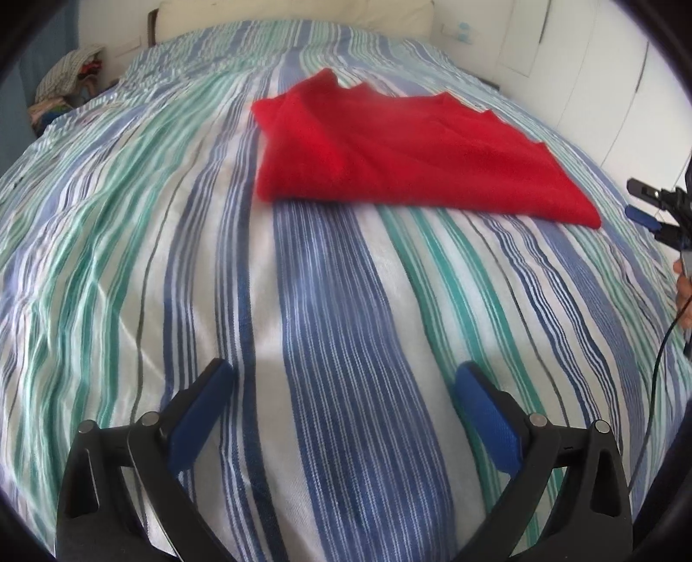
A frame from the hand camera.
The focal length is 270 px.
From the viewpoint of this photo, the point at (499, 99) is 53.2 cm away.
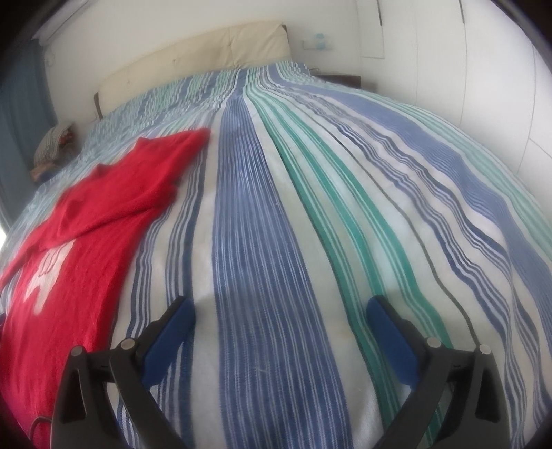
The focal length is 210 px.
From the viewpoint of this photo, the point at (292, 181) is 16.6 cm away.
